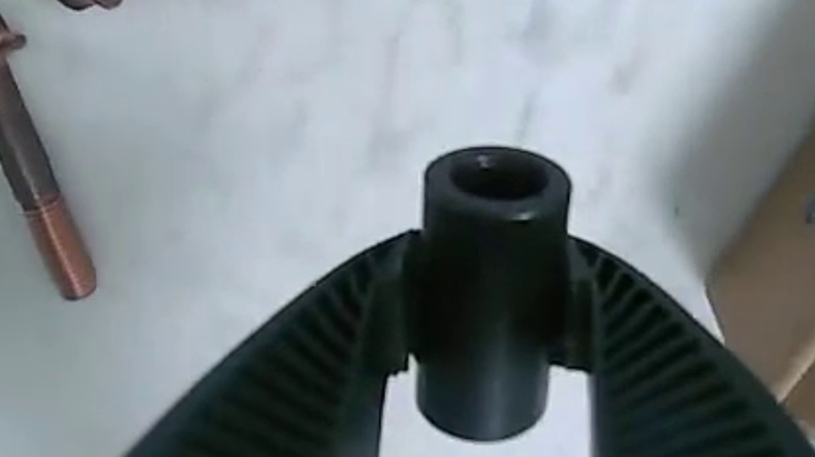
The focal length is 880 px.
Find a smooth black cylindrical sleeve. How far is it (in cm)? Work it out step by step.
Pixel: (489, 265)
Endpoints: (485, 440), (491, 148)
Apparent span = sqrt((491 - 485)^2 + (440 - 148)^2) = 292 px
Real span ≈ 4.2 cm
Distance from the camera = focal length * real span / apparent span = 880 * 4.2 / 292 = 12.7 cm
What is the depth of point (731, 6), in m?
0.208
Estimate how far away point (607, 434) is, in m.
0.091
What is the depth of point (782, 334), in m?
0.185
